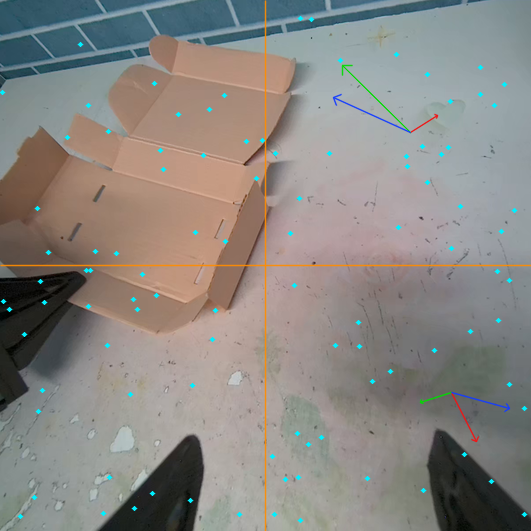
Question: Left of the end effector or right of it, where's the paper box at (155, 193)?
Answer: left

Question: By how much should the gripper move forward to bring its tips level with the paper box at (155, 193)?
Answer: approximately 10.2 in

